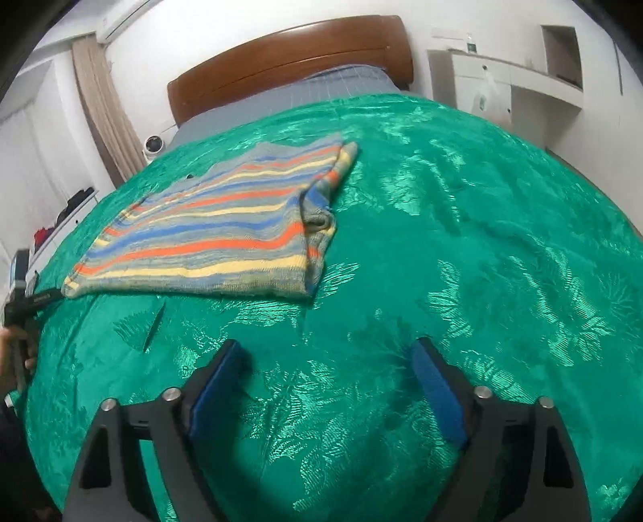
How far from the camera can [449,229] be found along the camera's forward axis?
142 mm

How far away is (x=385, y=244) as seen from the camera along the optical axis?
144 millimetres

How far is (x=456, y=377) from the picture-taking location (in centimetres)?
7.3

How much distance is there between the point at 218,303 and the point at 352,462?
114 millimetres

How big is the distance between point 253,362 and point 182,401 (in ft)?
0.15

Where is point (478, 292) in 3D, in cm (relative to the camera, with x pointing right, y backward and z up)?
(7.7, -10.8, -0.9)

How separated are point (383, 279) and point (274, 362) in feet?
0.23

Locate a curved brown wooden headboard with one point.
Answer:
(289, 51)

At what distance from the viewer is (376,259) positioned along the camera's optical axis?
137 mm

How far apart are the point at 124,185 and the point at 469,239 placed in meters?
1.20

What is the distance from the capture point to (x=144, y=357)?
0.12m

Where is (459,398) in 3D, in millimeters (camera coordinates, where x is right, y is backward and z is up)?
(42, -63, -39)

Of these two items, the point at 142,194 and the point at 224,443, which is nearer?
the point at 224,443

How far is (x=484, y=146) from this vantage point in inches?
8.50

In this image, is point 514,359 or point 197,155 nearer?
point 514,359

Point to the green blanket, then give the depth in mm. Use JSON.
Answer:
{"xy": [462, 249], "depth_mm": 129}

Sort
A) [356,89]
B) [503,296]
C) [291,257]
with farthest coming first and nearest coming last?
[356,89] → [291,257] → [503,296]

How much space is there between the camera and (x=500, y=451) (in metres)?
0.04

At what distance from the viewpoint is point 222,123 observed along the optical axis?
1.06 m

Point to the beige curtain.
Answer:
[106, 105]
